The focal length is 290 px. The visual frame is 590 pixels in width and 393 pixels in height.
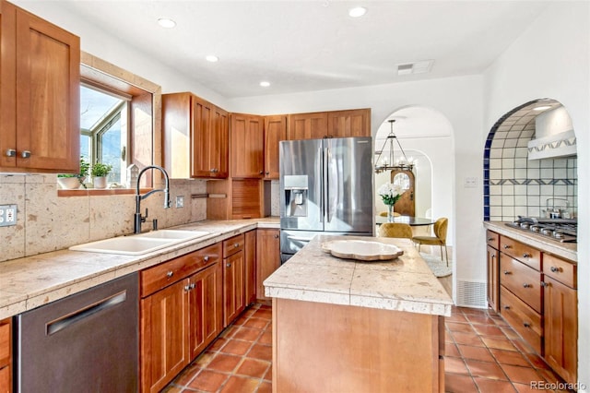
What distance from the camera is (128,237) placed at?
222 centimetres

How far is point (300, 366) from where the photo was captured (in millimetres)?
1257

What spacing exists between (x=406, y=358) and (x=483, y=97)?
307cm

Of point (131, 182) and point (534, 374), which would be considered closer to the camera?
point (534, 374)

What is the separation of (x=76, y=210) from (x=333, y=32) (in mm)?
2278

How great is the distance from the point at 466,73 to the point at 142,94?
3297mm

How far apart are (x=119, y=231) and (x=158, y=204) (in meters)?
0.48

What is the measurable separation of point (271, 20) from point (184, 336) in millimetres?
2306

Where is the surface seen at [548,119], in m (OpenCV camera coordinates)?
(2.25, -0.68, 2.57)

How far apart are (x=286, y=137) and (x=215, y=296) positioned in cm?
198

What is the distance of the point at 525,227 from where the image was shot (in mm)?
2439

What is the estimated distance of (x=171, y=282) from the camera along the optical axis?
1851mm

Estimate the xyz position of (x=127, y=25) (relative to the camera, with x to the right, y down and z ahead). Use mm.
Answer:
(-1228, -1255, 2129)

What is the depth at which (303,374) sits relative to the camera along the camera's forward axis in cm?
125

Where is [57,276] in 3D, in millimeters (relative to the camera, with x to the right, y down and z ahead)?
(-1073, 360, 1311)

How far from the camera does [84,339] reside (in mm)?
1326

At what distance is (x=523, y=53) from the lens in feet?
7.78

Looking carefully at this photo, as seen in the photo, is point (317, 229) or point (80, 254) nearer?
point (80, 254)

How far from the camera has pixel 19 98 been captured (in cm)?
135

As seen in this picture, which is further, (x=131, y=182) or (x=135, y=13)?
(x=131, y=182)

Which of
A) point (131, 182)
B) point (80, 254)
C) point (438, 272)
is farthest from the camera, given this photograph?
point (438, 272)

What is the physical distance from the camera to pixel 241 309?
2920 millimetres

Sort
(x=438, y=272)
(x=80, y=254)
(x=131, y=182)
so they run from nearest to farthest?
(x=80, y=254), (x=131, y=182), (x=438, y=272)
